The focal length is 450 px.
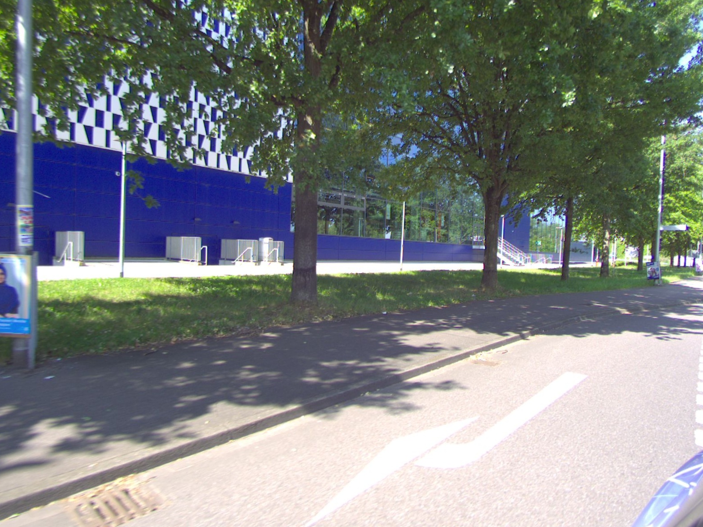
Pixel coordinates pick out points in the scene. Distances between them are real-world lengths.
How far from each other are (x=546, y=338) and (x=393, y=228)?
51.5 meters

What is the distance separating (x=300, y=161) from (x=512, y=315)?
6586 mm

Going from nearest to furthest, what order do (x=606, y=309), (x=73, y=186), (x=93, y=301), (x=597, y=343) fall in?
(x=597, y=343) → (x=93, y=301) → (x=606, y=309) → (x=73, y=186)

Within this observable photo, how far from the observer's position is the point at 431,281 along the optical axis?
20215mm

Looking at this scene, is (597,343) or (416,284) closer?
(597,343)

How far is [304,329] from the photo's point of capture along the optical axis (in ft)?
26.1

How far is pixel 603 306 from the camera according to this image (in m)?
14.1

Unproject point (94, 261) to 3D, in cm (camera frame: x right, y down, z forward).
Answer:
(-1067, -5, 1790)

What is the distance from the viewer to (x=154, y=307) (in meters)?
9.01

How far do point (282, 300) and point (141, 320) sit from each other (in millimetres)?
3655

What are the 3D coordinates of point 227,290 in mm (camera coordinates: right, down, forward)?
(-3411, 703, 12067)

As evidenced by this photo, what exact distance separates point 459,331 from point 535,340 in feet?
4.71

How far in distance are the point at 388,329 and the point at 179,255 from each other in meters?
15.2

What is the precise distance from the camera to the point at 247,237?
2531 cm

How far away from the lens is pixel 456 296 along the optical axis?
1496cm

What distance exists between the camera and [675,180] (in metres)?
34.6

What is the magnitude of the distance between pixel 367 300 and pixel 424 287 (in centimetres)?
482

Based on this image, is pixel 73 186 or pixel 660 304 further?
pixel 73 186

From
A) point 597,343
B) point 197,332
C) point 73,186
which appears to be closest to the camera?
point 197,332

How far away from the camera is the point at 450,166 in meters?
19.0

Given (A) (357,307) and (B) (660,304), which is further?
(B) (660,304)

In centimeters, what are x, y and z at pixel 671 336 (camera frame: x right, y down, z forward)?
(647, 142, 945)

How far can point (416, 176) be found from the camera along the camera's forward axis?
20.1 m
